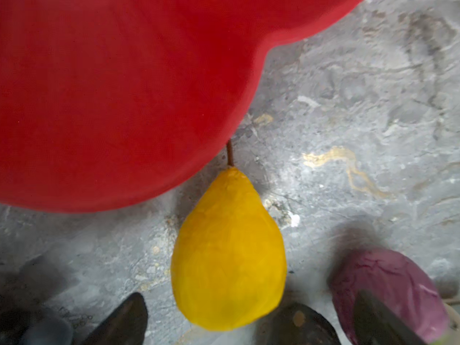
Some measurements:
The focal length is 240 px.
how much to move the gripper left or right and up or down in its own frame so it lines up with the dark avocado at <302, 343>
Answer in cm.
2.9 cm to the right, 4.7 cm down
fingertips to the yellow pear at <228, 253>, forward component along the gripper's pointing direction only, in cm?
0.8 cm
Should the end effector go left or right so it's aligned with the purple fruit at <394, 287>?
right
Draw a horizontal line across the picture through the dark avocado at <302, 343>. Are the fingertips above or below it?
above
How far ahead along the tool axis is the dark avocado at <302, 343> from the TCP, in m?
0.013 m
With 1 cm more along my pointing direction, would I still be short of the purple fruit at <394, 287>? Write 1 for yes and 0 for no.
1
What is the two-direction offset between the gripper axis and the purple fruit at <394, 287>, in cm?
7.8 cm to the right, 2.5 cm down
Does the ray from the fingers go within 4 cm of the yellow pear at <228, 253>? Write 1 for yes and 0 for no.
1
